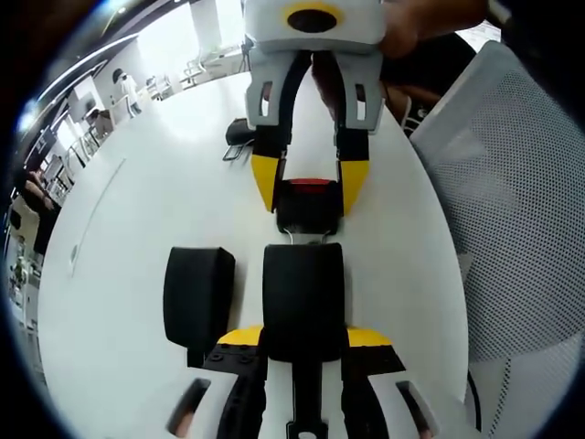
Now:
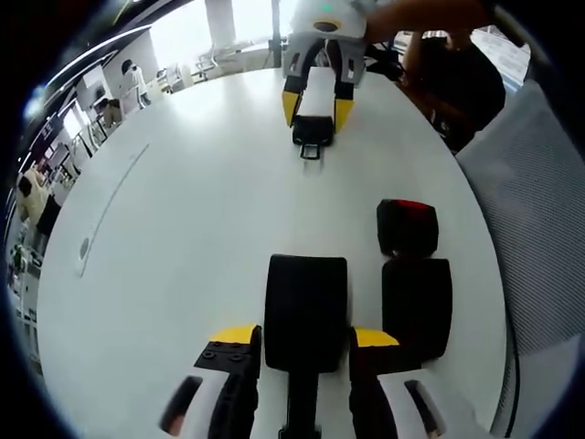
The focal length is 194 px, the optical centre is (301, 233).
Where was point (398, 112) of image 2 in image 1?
hidden
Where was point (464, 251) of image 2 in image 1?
[403, 234]
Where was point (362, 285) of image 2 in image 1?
[257, 271]
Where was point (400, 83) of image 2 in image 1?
hidden
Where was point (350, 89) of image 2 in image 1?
moved
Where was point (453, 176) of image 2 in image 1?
[402, 155]
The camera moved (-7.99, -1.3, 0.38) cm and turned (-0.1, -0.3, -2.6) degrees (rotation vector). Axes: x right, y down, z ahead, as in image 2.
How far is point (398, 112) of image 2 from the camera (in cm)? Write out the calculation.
Match in image 1: hidden, so can't triangulate
Estimated depth: about 27.8 cm
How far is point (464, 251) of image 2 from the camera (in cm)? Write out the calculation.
Match in image 1: (403, 234)
Lens distortion: too large to triangulate
Estimated depth: about 14.7 cm
